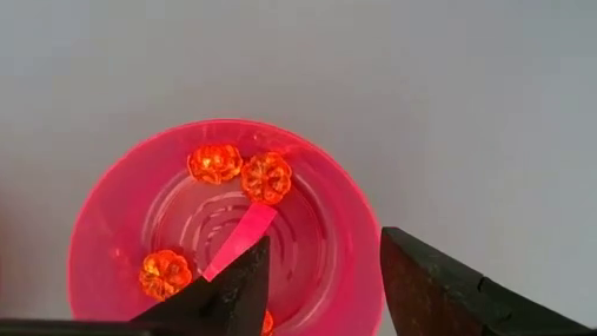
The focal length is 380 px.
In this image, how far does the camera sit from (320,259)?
0.604 feet

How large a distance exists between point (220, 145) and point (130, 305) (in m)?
0.081

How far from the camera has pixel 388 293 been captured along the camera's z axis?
96 millimetres

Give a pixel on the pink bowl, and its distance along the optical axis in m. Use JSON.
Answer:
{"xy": [103, 245], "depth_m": 0.154}

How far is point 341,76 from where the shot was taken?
0.185 meters

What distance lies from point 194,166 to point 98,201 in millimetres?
41

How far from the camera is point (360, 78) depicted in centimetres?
18.6

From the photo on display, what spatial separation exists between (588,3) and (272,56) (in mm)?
157

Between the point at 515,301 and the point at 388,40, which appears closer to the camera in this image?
the point at 515,301

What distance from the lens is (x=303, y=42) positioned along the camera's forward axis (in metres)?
0.183

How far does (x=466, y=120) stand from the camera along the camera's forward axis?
192mm

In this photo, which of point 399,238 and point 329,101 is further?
point 329,101

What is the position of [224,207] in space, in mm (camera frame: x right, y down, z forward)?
(-36, 19, 182)

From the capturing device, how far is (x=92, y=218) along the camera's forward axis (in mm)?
144

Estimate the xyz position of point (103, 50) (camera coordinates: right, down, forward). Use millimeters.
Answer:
(-92, -55, 176)

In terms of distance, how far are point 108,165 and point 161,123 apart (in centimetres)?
3.3

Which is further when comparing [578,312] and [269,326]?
[578,312]

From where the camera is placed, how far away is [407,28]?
0.186 metres
